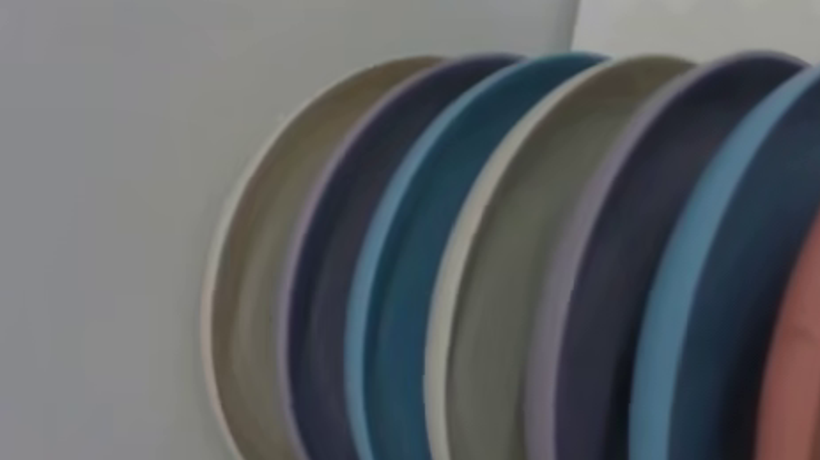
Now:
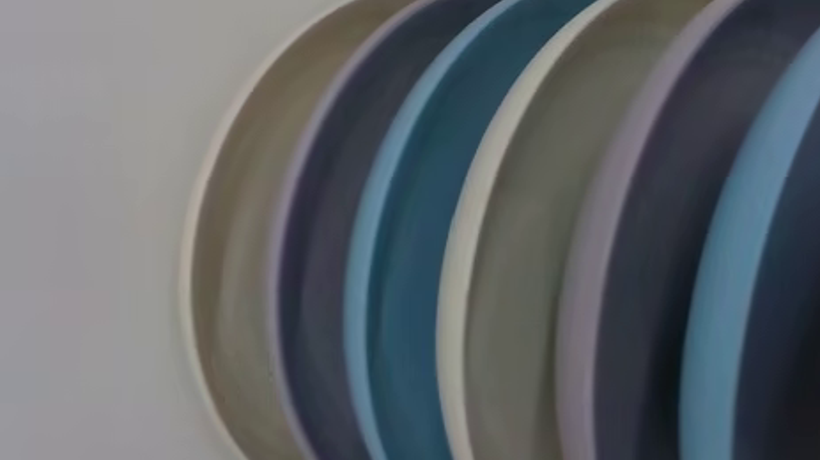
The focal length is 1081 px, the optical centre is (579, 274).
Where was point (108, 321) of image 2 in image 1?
[130, 326]
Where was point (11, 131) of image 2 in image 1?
[60, 155]
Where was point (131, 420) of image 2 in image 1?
[143, 416]
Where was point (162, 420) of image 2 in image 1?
[170, 419]
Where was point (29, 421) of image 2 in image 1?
[53, 410]
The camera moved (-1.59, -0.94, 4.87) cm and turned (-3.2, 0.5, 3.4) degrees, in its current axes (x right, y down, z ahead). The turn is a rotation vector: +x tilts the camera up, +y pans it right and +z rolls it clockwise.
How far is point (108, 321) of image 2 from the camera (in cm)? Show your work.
Same point in image 1: (130, 326)
Lens distortion: small
With the camera's turn undone = (130, 326) rotated by (3.2, -0.5, -3.4) degrees = (122, 293)
Shift in y = 293 − 321 = -28 px
Pixels from centre = 293 − 274 = 19 px
Depth = (focal length × move down − pixels from centre × move ahead) / shift = (1081 × (-0.94) − 19 × 4.87) / (-28) = (-1016.14 − 92.53) / (-28) = -1108.67 / (-28) = 39.6 cm
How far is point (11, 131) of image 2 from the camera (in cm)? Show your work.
Same point in image 1: (60, 155)
Lens distortion: small
With the camera's turn undone = (60, 155) rotated by (3.2, -0.5, -3.4) degrees = (37, 125)
Shift in x = 37 − 11 = 26 px
Pixels from centre = 37 − 579 = -542 px
Depth = (focal length × move right − pixels from centre × move ahead) / shift = (1081 × (-1.59) − (-542) × 4.87) / 26 = (-1718.79 − (-2639.54)) / 26 = 920.75 / 26 = 35.4 cm
